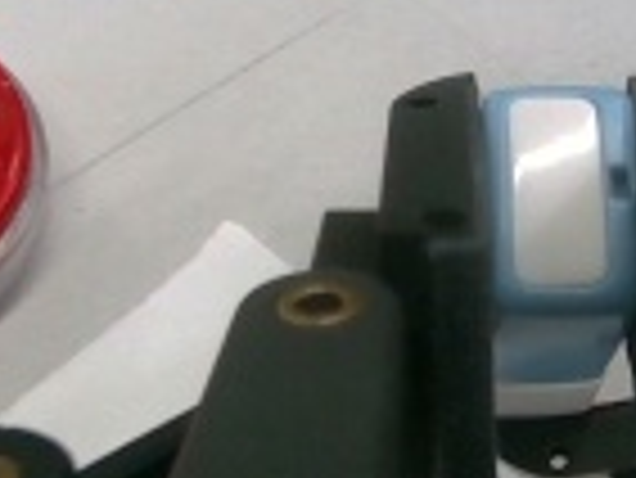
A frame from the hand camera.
Depth to pixel (x=403, y=124), please.
10.6 centimeters
Checking: how far is the white cap near (x=557, y=200) from my camera right now?
10.1 centimeters
Which one is more distant from the lens: pixel (x=566, y=430) or pixel (x=142, y=133)?
pixel (x=142, y=133)
I need to know if pixel (x=281, y=142) is closer than 30 centimeters to the camera.
yes
how much farther is pixel (x=65, y=349) compared to pixel (x=236, y=353)
11.2 centimeters
What's the range from the camera to pixel (x=272, y=78)?
24.4 centimeters
